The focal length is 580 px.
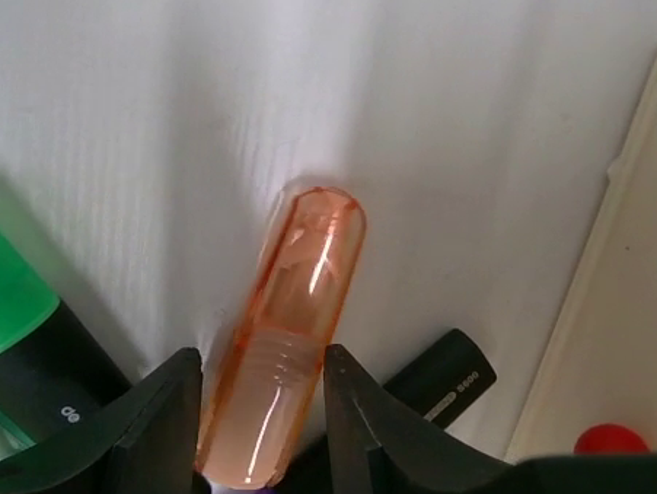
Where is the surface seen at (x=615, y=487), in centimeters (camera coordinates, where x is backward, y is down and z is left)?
(-3.3, 1.4, -1.6)

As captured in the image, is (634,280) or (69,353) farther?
(634,280)

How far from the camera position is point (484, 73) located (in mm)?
155

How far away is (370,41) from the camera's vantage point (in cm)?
14.1

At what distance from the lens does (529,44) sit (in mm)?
157

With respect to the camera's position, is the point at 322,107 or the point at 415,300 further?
the point at 415,300

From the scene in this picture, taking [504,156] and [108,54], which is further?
[504,156]

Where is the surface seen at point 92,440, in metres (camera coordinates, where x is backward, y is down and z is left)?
(-0.082, 0.029, 0.035)

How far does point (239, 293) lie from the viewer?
0.490ft

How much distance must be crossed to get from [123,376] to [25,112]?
65mm

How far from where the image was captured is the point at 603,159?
17.8 centimetres

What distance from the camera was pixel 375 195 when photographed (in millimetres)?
154

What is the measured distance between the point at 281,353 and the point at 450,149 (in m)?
0.070

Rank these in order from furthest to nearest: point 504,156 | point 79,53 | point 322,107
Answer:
1. point 504,156
2. point 322,107
3. point 79,53

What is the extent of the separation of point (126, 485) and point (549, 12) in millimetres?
149

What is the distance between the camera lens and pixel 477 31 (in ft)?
0.493

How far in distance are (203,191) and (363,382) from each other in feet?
0.197

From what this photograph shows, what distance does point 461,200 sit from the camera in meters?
0.164

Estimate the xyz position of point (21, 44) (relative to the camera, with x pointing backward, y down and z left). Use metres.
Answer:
(-0.115, -0.041, 0.063)

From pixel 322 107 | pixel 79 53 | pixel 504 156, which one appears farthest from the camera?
pixel 504 156

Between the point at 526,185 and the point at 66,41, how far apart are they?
12.5 centimetres

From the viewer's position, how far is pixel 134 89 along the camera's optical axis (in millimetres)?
125

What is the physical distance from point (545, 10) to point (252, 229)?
3.69 inches
